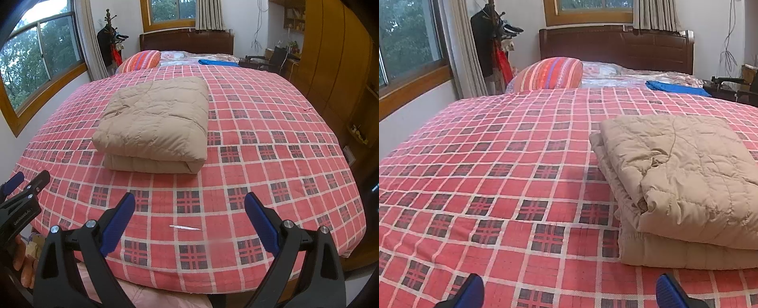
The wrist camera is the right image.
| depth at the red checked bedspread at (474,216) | 0.30m |
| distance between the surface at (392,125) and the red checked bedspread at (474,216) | 1.24m |
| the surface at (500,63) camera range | 2.08m |
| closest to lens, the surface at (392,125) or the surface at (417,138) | The surface at (417,138) |
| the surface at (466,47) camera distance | 1.71m |
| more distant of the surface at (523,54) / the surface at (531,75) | The surface at (523,54) |
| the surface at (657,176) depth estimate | 0.20m |
